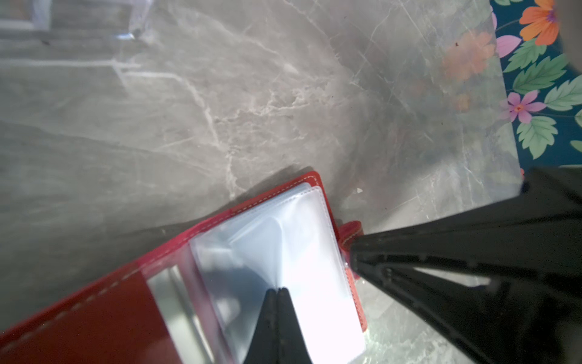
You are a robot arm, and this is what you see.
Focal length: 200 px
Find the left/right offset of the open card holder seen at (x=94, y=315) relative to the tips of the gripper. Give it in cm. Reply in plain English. I'd say 6.7 centimeters left.
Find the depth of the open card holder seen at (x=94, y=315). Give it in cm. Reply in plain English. Roughly 7.3 centimeters from the viewpoint.
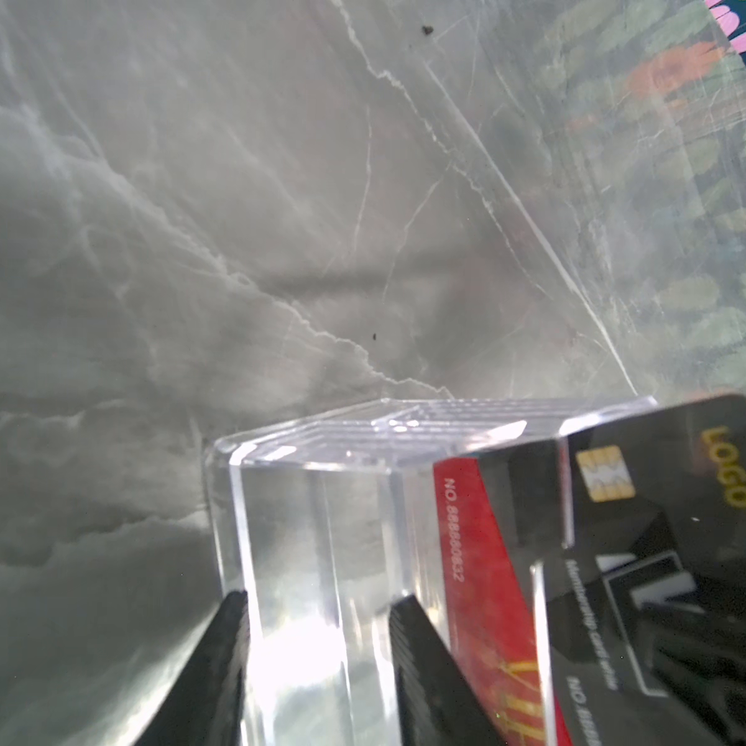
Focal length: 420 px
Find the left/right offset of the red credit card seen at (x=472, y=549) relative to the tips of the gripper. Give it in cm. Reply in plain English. I'd say 4.1 centimeters right.
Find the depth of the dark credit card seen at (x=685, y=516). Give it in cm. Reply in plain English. Roughly 8.1 centimeters from the viewpoint.
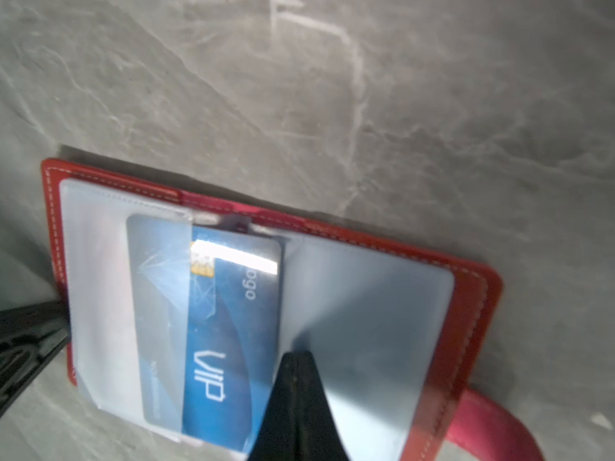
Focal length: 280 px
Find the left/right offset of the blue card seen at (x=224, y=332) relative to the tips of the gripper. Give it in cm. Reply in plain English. I'd say 2.4 centimeters left.
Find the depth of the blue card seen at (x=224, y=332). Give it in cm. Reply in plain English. Roughly 9.9 centimeters from the viewpoint.
